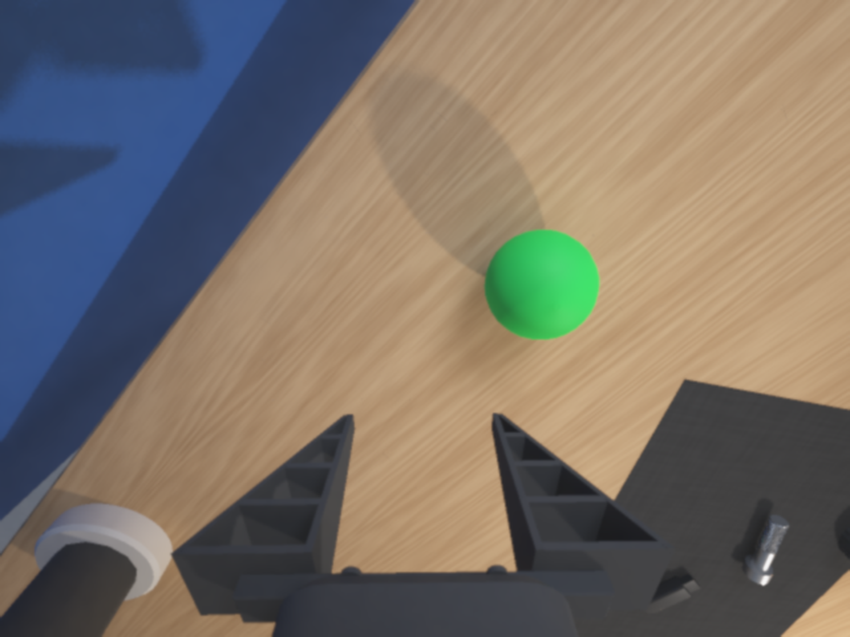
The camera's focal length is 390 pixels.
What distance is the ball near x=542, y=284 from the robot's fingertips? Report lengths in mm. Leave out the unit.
80
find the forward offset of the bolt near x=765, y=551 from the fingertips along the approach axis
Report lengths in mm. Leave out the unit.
75
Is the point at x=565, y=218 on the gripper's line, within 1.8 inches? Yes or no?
no
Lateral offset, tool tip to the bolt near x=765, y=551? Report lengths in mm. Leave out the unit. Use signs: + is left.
-280
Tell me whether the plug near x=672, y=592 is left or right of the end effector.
right
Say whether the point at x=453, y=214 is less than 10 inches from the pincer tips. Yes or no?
yes
